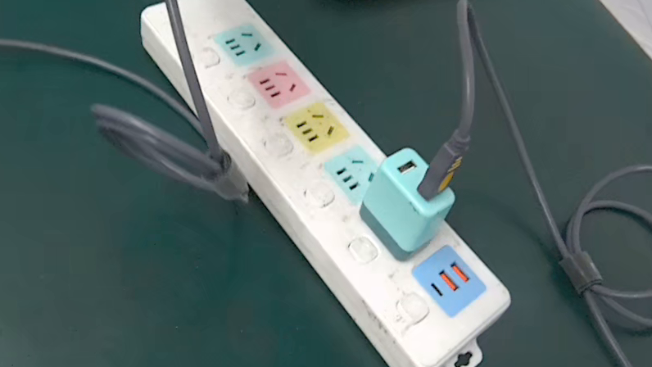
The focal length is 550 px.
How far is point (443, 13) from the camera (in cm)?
53.4
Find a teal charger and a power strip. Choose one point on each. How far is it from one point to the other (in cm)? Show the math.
Teal charger: pixel (402, 215), depth ≈ 31.2 cm
Power strip: pixel (423, 304), depth ≈ 31.4 cm
Gap across the image ≈ 4.9 cm
Depth gap = 31.4 − 31.2 = 0.2 cm
Straight-line distance = √(gap across the image² + depth gap²) = √(4.9² + 0.2²) = 4.9 cm
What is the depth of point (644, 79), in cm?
54.5
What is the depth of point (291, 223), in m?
0.342
